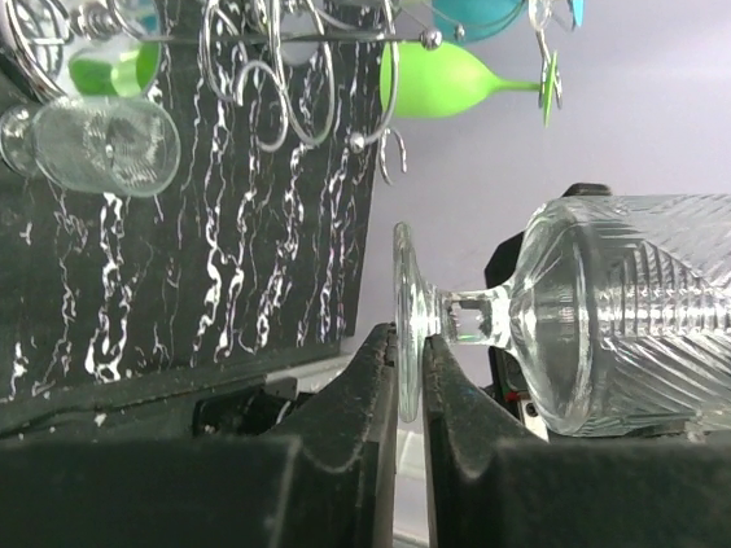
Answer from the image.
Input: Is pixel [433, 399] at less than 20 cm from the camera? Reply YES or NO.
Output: YES
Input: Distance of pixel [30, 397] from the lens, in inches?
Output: 18.9 in
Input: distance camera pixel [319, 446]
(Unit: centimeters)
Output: 7.5 cm
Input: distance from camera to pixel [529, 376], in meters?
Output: 0.154 m
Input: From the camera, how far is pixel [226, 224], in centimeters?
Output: 66.2 cm
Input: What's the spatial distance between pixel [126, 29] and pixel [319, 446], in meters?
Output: 0.490 m
